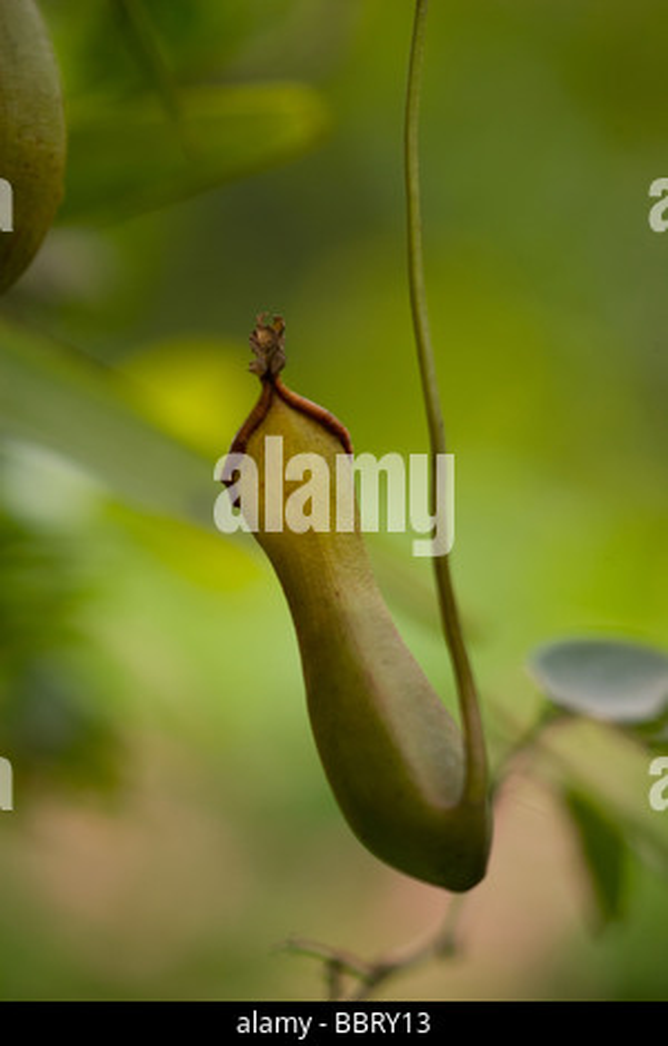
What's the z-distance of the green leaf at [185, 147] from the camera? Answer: Estimated at 61.0 centimetres.
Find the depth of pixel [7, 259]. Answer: The camera is 41.9 centimetres from pixel [7, 259].
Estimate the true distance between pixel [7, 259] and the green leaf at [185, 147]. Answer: Roughly 20.1 centimetres in a straight line.
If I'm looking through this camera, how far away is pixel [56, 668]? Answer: I'd say 75.4 centimetres.
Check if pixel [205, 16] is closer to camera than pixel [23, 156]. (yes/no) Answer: No
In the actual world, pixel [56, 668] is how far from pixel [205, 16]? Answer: Close to 24.4 centimetres.
